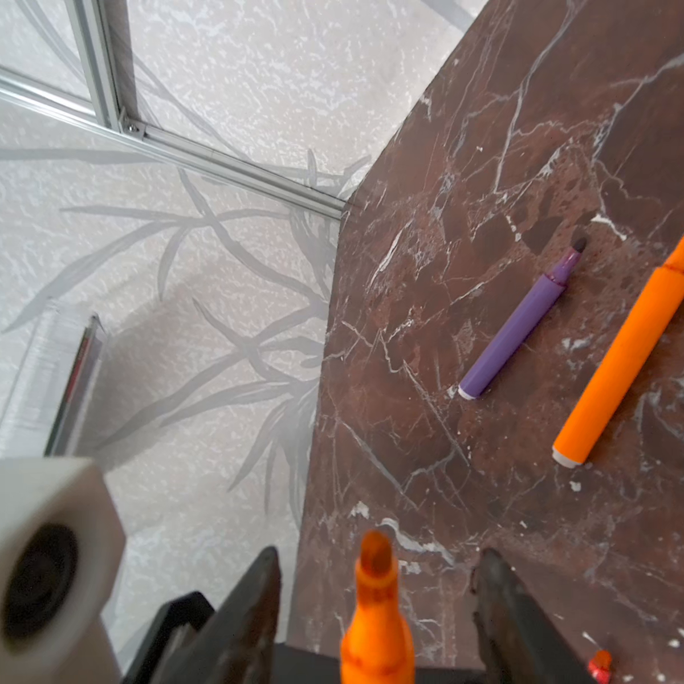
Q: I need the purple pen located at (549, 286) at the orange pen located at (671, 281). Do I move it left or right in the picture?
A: right
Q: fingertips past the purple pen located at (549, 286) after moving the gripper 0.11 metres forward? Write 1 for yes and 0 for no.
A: 0
